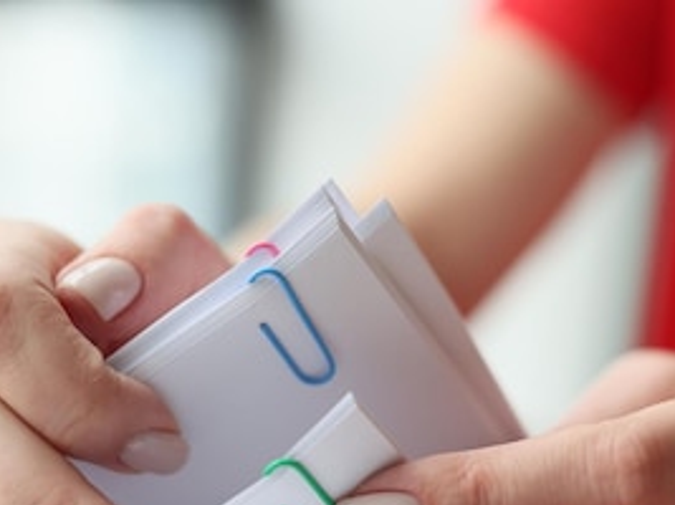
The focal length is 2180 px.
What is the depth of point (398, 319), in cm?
36.0
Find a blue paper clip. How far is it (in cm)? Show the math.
Pixel: (304, 321)
Opposite edges: (264, 268), (322, 382)
Size in the image = sqrt((322 - 264)^2 + (382 - 268)^2) = 128 px
True size ≈ 2.1 cm
Distance from the camera = focal length * true size / size in the image = 2180 * 2.1 / 128 = 35.8 cm
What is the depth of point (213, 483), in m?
0.369
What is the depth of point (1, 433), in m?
0.359
